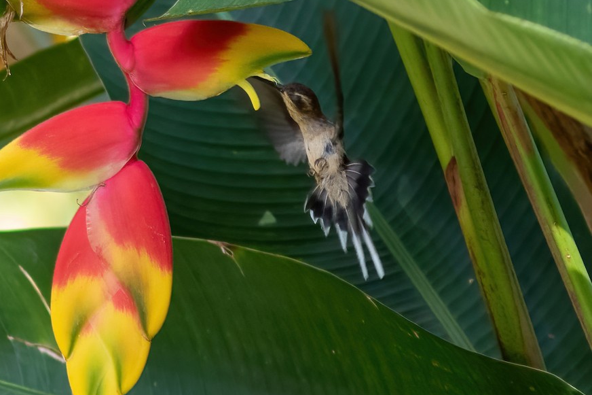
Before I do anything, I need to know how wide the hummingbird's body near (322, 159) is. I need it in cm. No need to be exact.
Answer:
Close to 3 cm.
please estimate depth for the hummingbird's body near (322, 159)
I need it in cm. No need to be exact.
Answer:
Roughly 51 cm.
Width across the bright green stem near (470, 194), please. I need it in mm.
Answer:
Looks like 16 mm.
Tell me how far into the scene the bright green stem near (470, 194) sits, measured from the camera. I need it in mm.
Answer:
The bright green stem near (470, 194) sits about 436 mm away.
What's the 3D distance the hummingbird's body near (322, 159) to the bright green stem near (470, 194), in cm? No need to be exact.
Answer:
approx 9 cm
